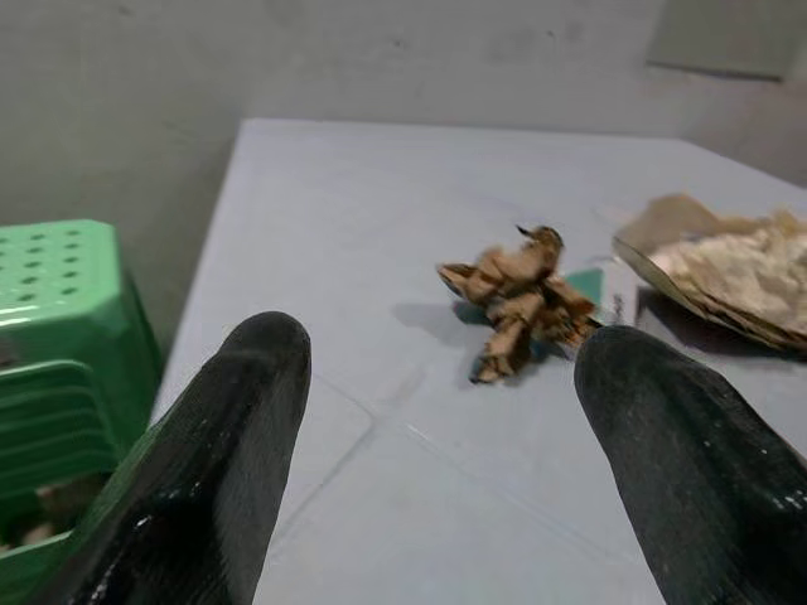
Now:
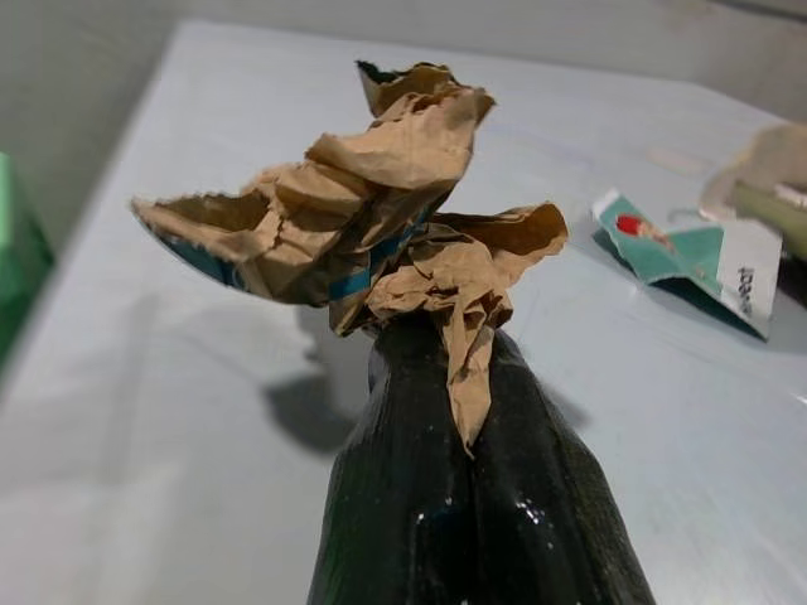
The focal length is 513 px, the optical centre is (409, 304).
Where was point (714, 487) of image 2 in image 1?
[538, 412]
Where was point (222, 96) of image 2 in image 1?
[275, 184]
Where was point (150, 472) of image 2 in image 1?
hidden
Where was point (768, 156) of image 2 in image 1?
[655, 217]
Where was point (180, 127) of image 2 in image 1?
[248, 211]
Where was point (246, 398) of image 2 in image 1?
hidden
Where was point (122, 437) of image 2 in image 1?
hidden
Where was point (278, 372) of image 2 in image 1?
hidden
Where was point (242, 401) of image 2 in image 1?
hidden
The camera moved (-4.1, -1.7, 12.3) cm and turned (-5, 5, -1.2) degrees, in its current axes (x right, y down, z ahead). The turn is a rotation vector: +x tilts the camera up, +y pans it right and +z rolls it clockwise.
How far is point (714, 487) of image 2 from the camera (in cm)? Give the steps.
In image 1: (538, 412)
Lens distortion: small
Without the rotation = (538, 412) rotated by (5, -5, 1.2) degrees = (488, 367)
Parallax in x = 488 - 714 = -226 px
Pixels from centre = 488 - 409 = 79 px
Depth = (focal length × move right - pixels from centre × move ahead) / parallax = (513 × (-4.1) - 79 × 12.3) / (-226) = (-2103.3 - 971.7) / (-226) = -3075 / (-226) = 13.6 cm
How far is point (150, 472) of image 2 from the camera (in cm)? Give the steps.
In image 1: hidden, so can't triangulate
Depth by eye ≈ 11.8 cm
